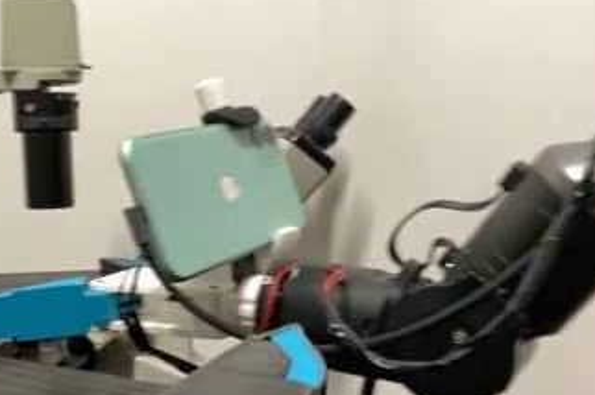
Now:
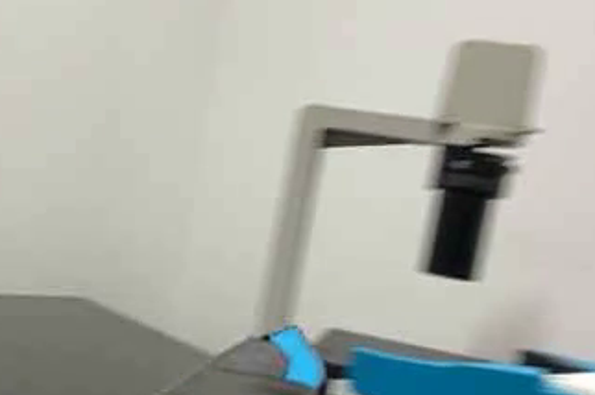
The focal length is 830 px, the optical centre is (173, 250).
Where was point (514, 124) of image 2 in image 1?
[69, 63]
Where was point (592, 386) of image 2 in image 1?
[113, 283]
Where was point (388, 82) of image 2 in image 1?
out of view
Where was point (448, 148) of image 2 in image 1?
[17, 94]
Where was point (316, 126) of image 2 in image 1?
out of view
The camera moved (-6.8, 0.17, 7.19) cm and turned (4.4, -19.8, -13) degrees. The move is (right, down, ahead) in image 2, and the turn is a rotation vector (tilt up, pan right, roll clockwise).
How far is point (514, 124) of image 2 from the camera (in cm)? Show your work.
In image 1: (69, 63)
Lens distortion: small
With the camera's turn undone = (69, 63) rotated by (-4.4, 19.8, 13) degrees = (395, 140)
Disparity in x = 395 − 514 = -119 px
Pixels from centre = 395 − 173 = 222 px
Depth = (focal length × move right − pixels from centre × move ahead) / disparity = (830 × (-6.8) − 222 × 7.19) / (-119) = (-5644 − 1596.18) / (-119) = -7240.18 / (-119) = 60.8 cm
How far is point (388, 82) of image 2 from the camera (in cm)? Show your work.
In image 1: out of view, so can't triangulate
Depth by eye ≈ 98.8 cm
